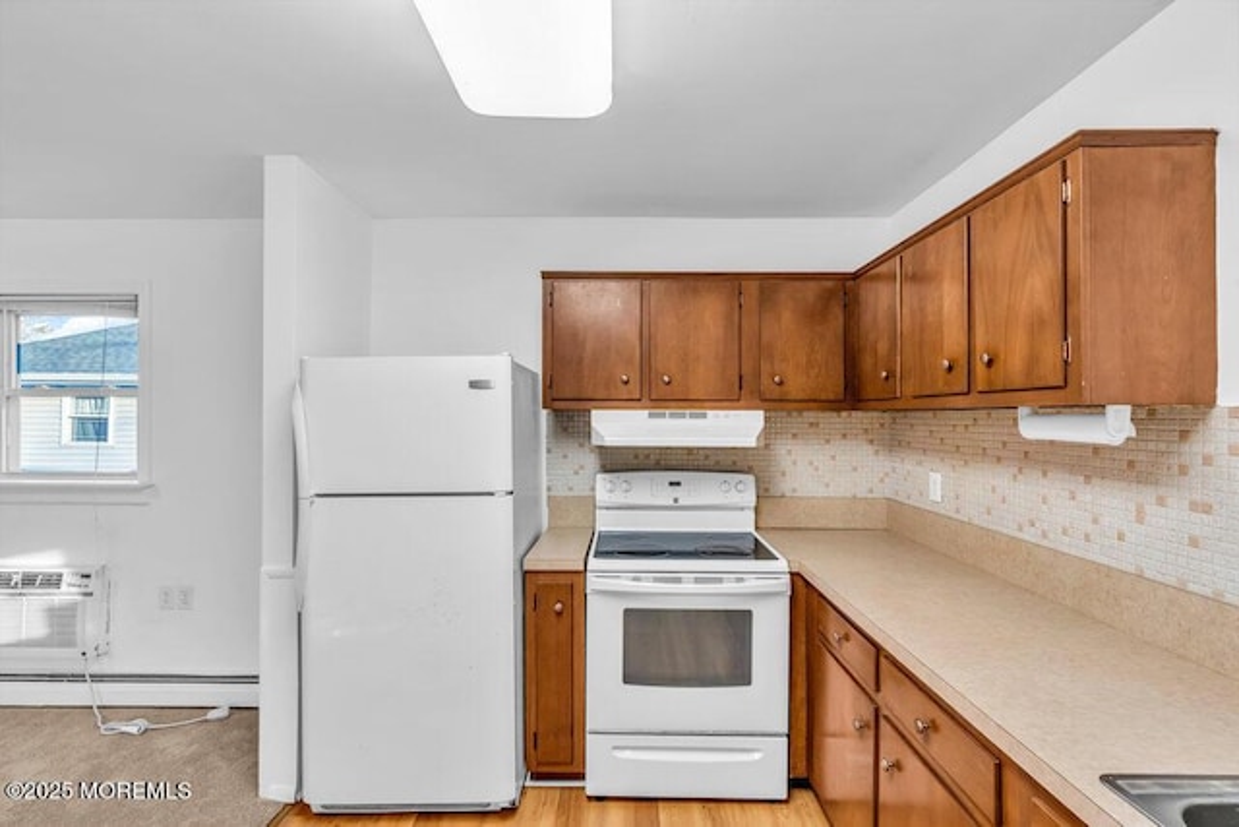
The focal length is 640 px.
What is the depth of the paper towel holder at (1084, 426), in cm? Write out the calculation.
Edges: (1017, 426), (1135, 426)
Actual span ~ 27.2 cm
Apparent span = 1135 - 1017 = 118 px
Distance from the camera = focal length * actual span / apparent span = 640 * 27.2 / 118 = 147.5 cm
